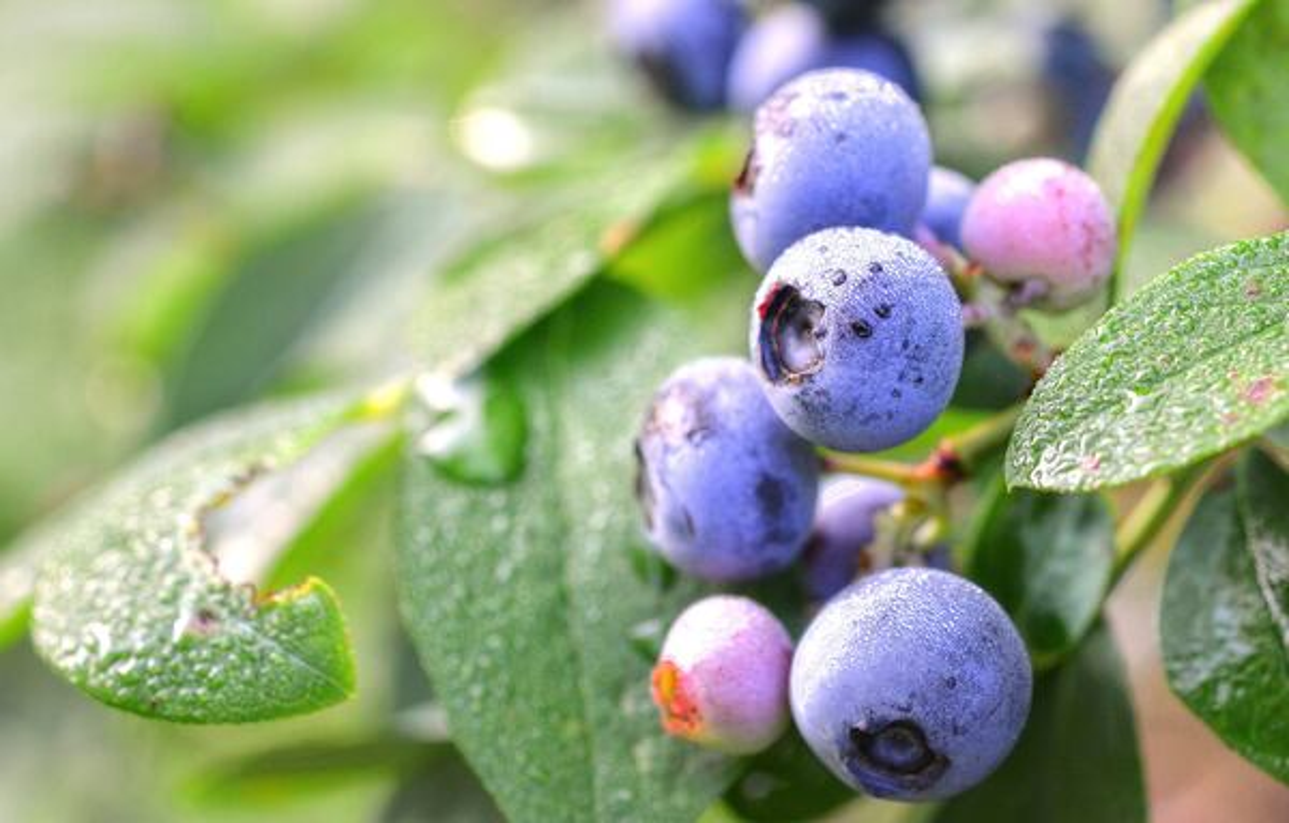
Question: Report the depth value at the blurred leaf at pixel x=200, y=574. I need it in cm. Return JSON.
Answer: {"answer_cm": 18.1}

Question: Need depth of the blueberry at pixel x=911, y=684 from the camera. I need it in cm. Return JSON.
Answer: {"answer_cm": 15.9}

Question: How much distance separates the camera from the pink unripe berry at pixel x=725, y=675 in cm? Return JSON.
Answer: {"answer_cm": 16.8}

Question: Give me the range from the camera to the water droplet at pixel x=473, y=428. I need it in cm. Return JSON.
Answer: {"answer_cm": 19.8}

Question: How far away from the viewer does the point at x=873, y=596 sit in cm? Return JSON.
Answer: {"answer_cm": 16.2}

